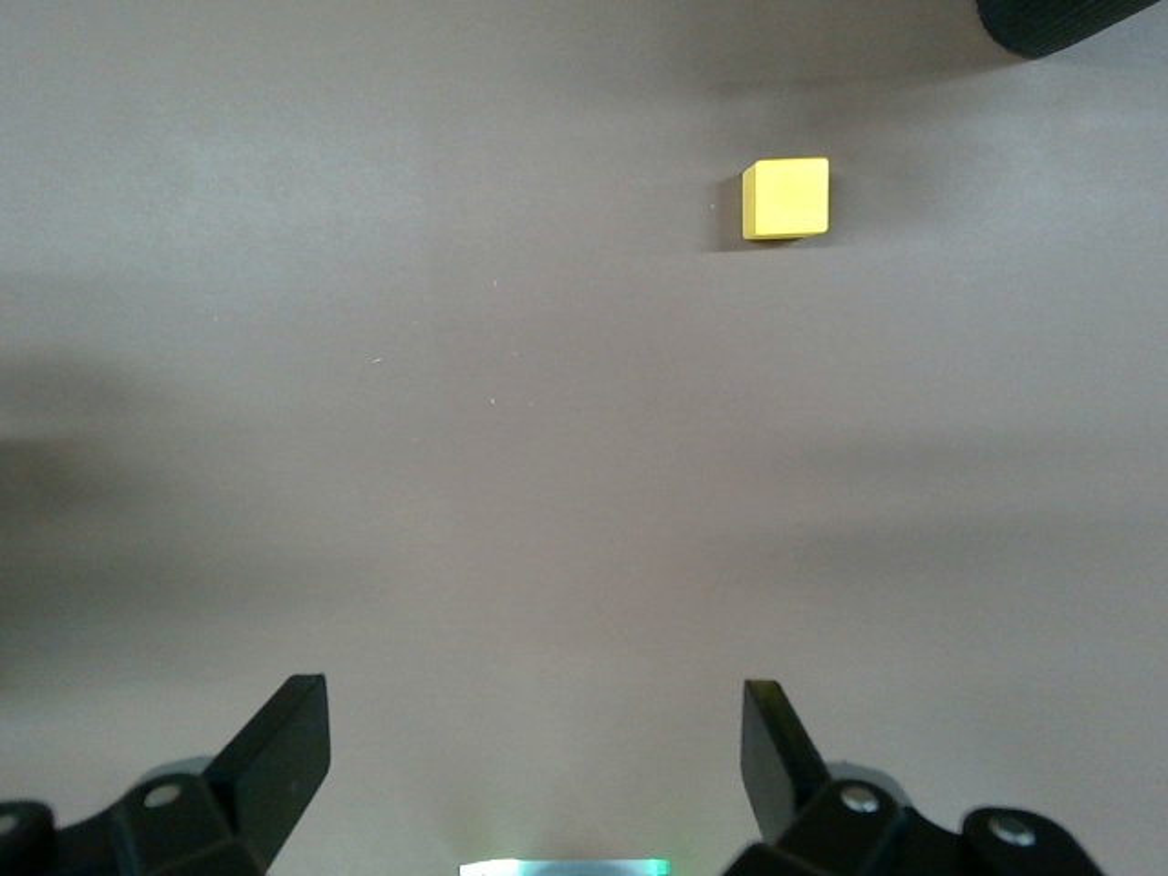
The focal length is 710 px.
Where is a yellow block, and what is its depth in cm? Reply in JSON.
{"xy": [785, 190], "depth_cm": 47.9}
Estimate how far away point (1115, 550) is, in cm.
58.0
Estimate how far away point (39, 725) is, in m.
0.630
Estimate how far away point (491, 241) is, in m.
0.537
